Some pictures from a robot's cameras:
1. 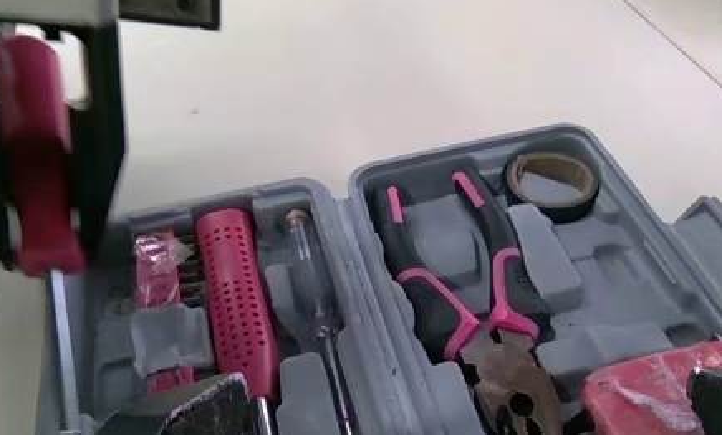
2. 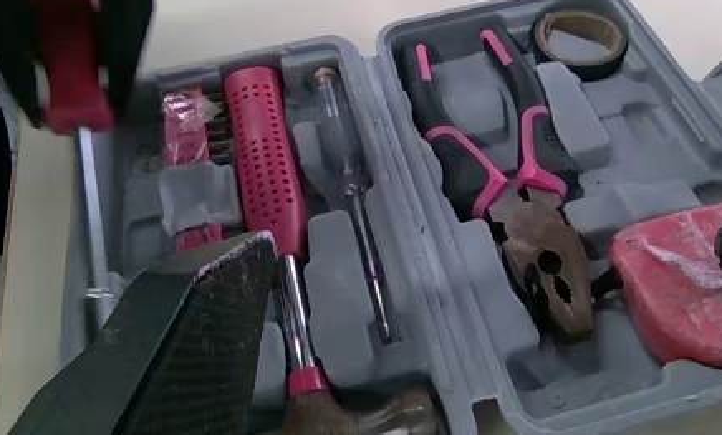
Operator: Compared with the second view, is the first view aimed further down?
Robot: no
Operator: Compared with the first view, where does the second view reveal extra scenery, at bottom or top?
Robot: bottom
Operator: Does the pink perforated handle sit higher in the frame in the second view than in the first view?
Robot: yes
